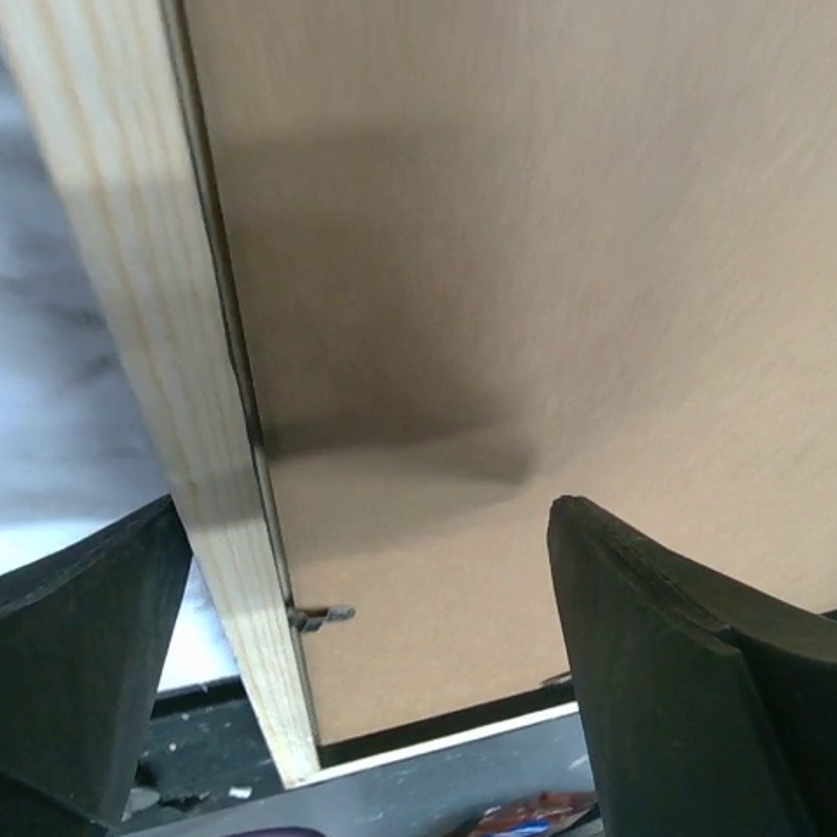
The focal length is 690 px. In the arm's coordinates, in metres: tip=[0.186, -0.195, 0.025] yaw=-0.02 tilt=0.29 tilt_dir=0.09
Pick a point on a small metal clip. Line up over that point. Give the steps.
Small metal clip: pixel (307, 619)
Going straight down, the gripper lands at: (365, 486)
Gap right in the picture ≈ -0.020 m
Gap up in the picture ≈ -0.055 m
Picture right, in the arm's axes = (cos(yaw), sin(yaw)) = (cos(-0.02), sin(-0.02)) = (1.000, -0.020)
Picture up, in the arm's axes = (-sin(yaw), cos(yaw)) = (0.020, 1.000)
Move = gap right × picture right + gap up × picture up = -0.020 × (1.000, -0.020) + (-0.055) × (0.020, 1.000) = (-0.021, -0.055) m
Target = tip + move = (0.186, -0.195) + (-0.021, -0.055) = (0.165, -0.250) m
Length of the move = √((-0.021)² + (-0.055)²) = 0.059 m
Lined up before moving (within 0.02 m)? 0.059 ≥ 0.02, so no
